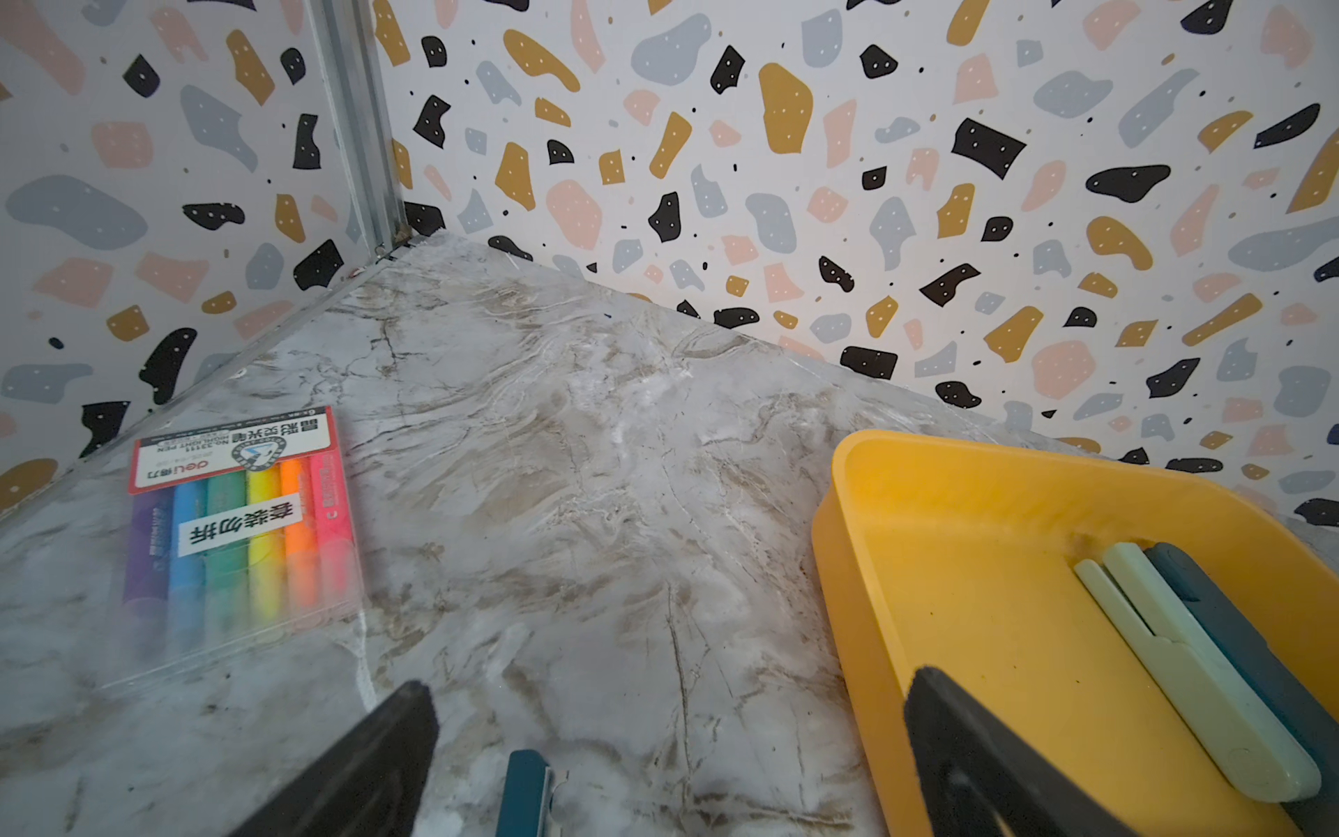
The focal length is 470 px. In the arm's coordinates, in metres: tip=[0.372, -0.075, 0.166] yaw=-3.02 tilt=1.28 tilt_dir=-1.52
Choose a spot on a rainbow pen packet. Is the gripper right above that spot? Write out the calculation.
Rainbow pen packet: at (238, 523)
Going straight down, the gripper lands at: (584, 833)
Error right in the picture ≈ -0.189 m
Error up in the picture ≈ 0.109 m
Picture right, in the arm's axes = (cos(yaw), sin(yaw)) = (cos(-3.02), sin(-3.02)) = (-0.993, -0.121)
Picture up, in the arm's axes = (-sin(yaw), cos(yaw)) = (0.121, -0.993)
Move = error right × picture right + error up × picture up = -0.189 × (-0.993, -0.121) + 0.109 × (0.121, -0.993) = (0.201, -0.085) m
Target = tip + move = (0.372, -0.075) + (0.201, -0.085) = (0.573, -0.160) m
Length of the move = √(0.201² + (-0.085)²) = 0.218 m
Lined up (within 0.02 m)? 0.218 ≥ 0.02, so no
